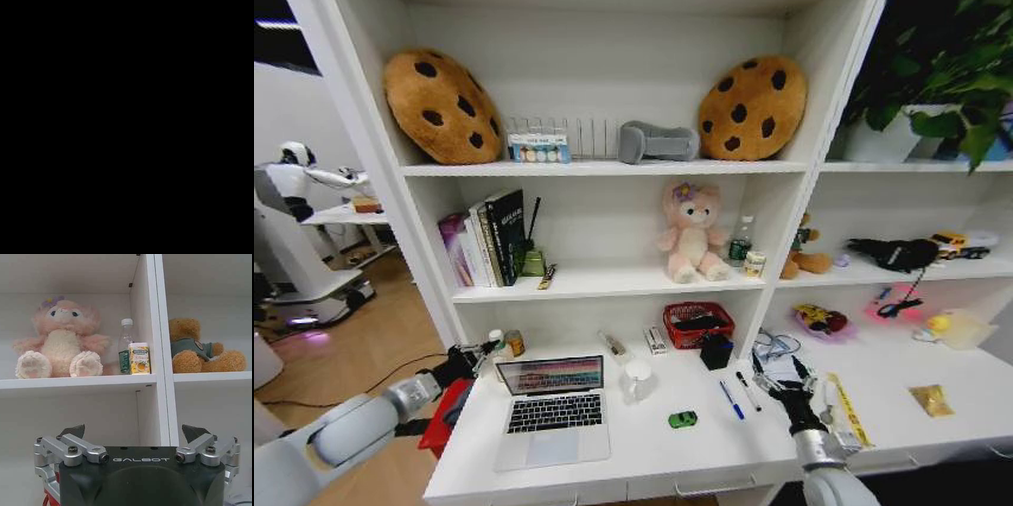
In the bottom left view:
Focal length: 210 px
is the camera less than 300 mm away from pixel (56,395)
Answer: No.
depth of the brown bear located at (205,353)
Answer: 606 mm.
How far do you reckon pixel (186,409) is from the brown bear located at (205,353)?
Answer: 195 mm.
Guess how far pixel (186,409) is from the lens.
Answer: 681 mm.
